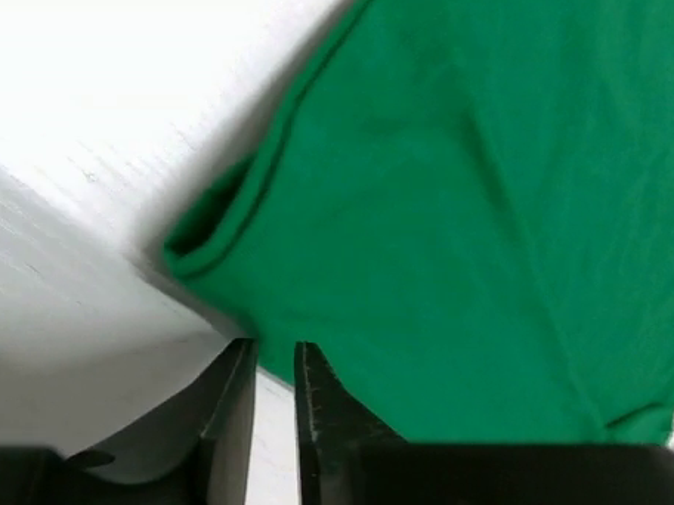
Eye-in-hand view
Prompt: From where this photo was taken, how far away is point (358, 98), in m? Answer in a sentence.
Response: The distance between the lens and point (358, 98) is 0.161 m.

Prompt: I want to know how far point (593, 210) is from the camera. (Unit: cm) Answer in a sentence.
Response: The z-distance from the camera to point (593, 210) is 30.7 cm.

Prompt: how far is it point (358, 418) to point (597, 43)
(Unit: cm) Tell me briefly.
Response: Straight-line distance, point (358, 418) to point (597, 43): 22.6 cm.

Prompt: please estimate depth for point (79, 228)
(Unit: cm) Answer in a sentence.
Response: Point (79, 228) is at a depth of 11.6 cm.

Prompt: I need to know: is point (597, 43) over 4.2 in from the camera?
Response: Yes.

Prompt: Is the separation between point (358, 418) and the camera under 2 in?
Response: No.

